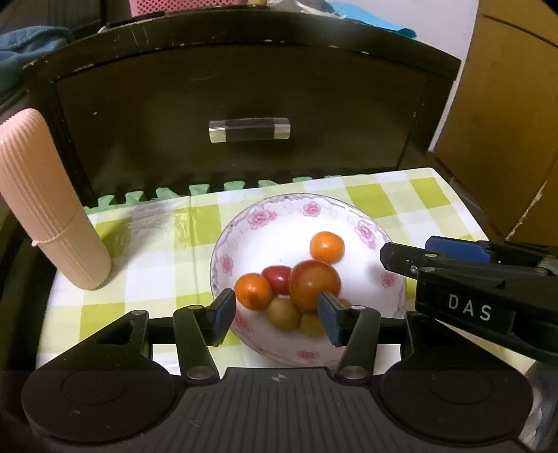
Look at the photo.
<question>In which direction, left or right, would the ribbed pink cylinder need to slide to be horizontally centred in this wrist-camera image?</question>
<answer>Right.</answer>
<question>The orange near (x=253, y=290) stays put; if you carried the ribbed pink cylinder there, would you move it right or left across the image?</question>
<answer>Right.</answer>
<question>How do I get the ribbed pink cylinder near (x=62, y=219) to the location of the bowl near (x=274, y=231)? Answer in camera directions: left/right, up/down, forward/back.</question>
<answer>Right by 16.4 cm, down by 0.9 cm, forward by 12.1 cm.</answer>
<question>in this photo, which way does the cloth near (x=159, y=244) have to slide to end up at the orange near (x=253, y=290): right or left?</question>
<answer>Right.</answer>
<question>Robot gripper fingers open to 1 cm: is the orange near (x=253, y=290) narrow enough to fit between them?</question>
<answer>No.</answer>
